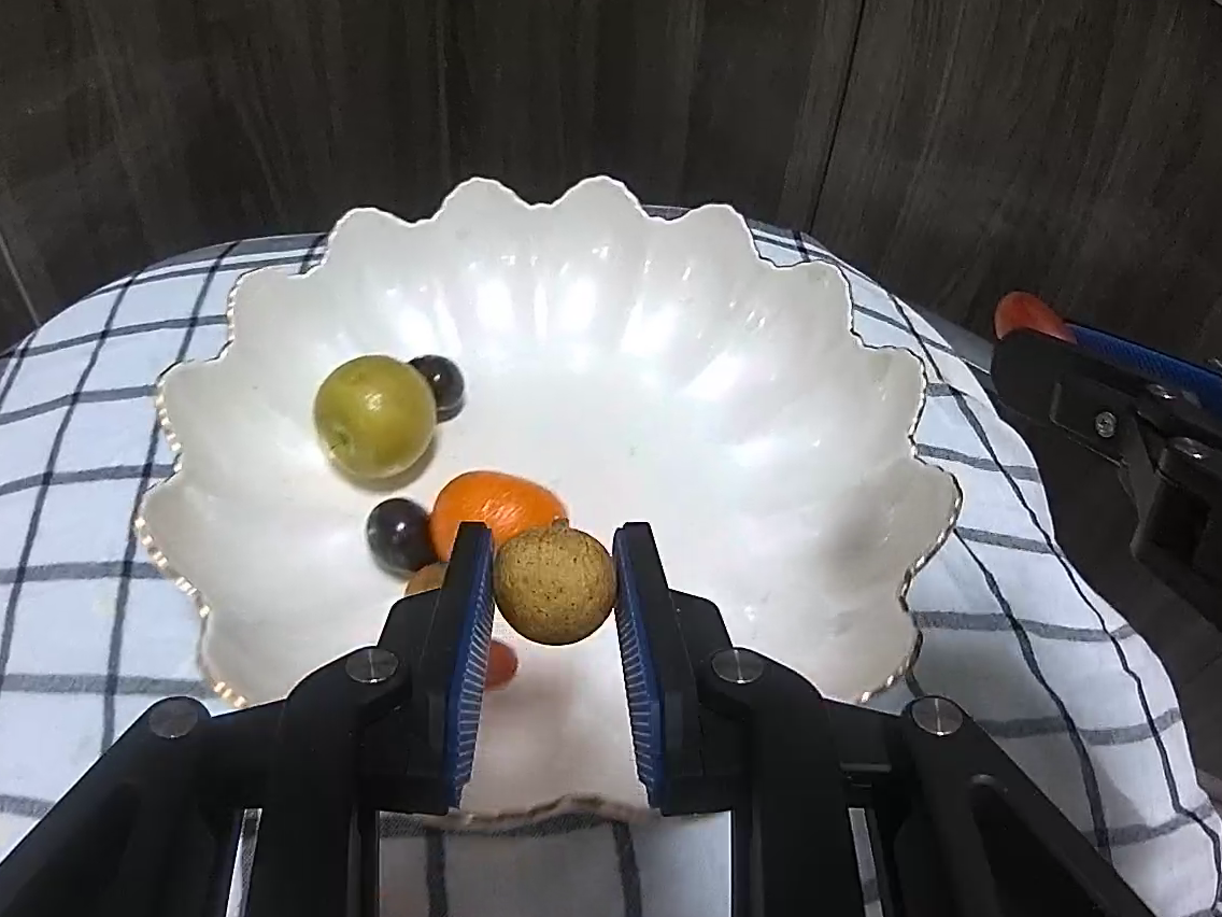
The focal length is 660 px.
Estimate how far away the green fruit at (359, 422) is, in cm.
26.1
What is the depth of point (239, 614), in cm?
17.8
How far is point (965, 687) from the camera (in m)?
0.195
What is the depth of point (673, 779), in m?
0.062
